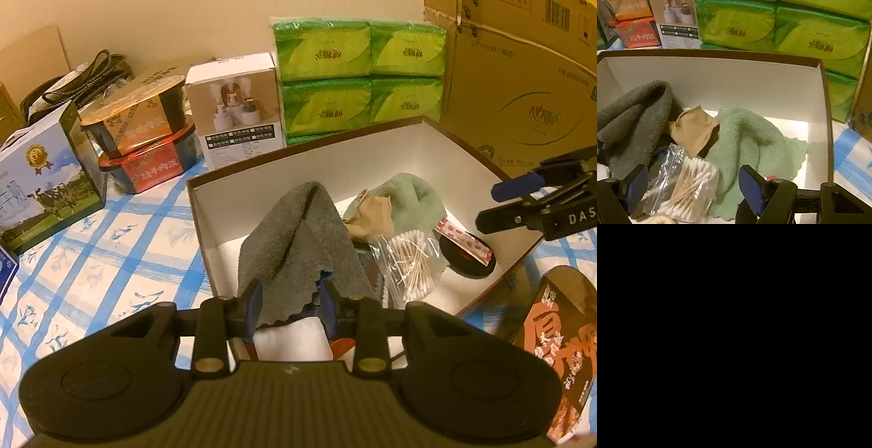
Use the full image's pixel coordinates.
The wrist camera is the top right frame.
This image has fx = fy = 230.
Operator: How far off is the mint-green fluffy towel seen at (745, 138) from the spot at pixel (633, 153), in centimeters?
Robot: roughly 14.1 cm
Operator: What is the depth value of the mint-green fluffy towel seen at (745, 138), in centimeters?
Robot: It's roughly 27.7 cm from the lens.
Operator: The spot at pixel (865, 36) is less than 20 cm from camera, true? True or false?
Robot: false
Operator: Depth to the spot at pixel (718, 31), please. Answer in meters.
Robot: Around 0.359 m.
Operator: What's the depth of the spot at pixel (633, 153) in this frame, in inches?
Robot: Maybe 10.9 in.
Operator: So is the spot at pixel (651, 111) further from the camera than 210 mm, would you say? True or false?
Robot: true
